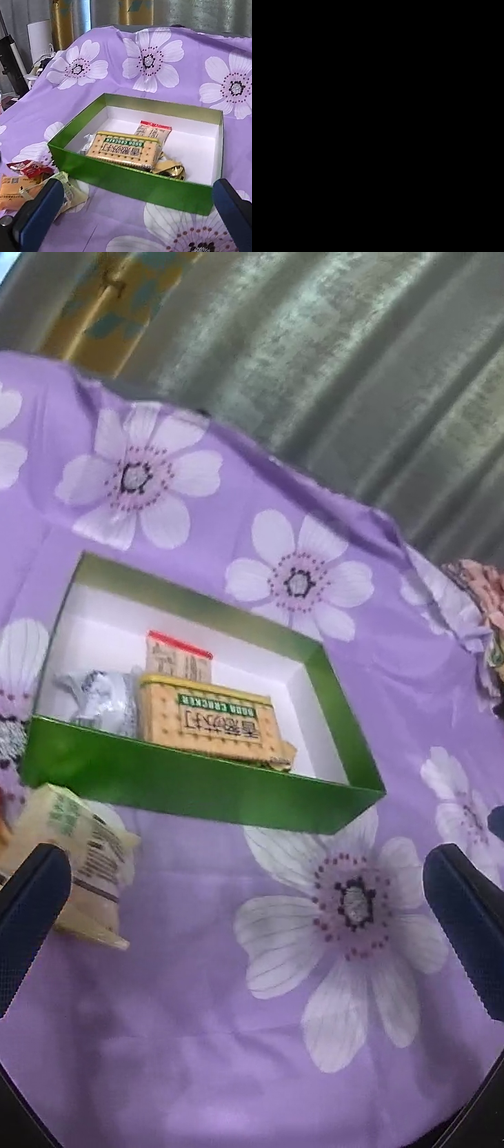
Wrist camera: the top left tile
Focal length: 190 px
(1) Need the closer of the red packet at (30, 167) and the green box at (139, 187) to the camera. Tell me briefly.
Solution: The green box, by the look of it.
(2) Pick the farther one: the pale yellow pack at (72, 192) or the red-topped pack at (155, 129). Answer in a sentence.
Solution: I think the red-topped pack.
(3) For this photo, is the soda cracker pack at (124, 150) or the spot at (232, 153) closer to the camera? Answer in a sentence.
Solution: The closer one is the soda cracker pack at (124, 150).
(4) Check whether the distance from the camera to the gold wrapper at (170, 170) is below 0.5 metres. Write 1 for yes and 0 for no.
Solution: 1
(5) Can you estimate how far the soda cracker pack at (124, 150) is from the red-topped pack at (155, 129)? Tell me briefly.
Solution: Best guess: 0.143 metres.
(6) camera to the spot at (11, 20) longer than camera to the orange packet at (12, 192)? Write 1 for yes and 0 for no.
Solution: 1
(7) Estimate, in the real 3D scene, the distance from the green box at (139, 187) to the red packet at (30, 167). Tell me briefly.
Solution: Around 0.194 metres.
